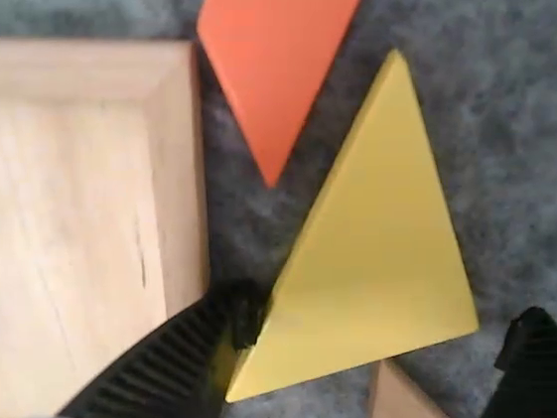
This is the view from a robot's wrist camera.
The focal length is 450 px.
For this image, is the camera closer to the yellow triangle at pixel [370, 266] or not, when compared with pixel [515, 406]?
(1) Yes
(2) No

(2) No

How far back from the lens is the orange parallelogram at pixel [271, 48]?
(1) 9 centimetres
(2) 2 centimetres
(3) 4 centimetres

(1) 9 centimetres

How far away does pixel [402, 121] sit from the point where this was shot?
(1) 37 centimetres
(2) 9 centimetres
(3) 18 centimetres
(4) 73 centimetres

(2) 9 centimetres

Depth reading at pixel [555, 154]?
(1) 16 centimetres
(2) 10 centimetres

(2) 10 centimetres

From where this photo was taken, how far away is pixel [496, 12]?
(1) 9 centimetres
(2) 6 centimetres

(1) 9 centimetres

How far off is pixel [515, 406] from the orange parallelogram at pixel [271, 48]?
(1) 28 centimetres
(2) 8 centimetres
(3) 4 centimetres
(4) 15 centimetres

(2) 8 centimetres

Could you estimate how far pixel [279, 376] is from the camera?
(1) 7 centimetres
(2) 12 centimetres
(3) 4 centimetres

(2) 12 centimetres

